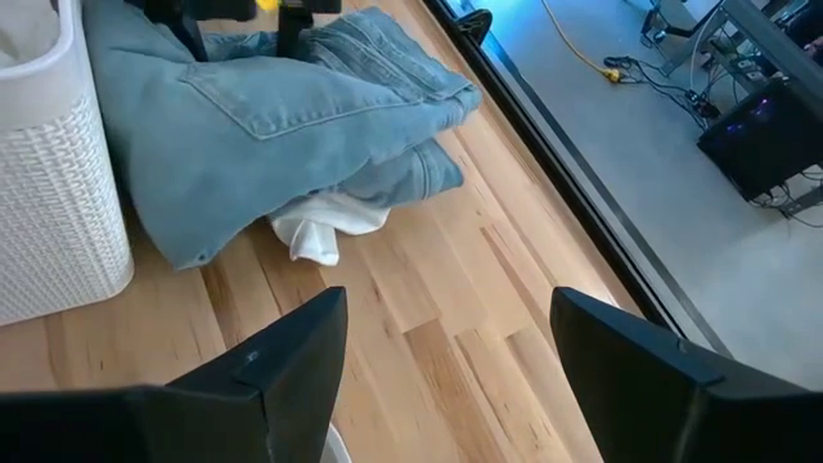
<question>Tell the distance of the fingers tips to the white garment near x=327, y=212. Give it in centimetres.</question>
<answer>25.7 centimetres</answer>
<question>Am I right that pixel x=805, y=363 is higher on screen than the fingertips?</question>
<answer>no</answer>
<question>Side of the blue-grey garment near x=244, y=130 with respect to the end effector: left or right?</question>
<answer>left</answer>
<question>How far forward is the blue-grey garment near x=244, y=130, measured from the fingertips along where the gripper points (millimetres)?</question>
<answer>183 millimetres</answer>
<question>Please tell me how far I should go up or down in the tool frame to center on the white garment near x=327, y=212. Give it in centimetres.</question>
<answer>down: 5.2 centimetres</answer>
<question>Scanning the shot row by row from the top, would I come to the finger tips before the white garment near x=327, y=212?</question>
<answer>no</answer>
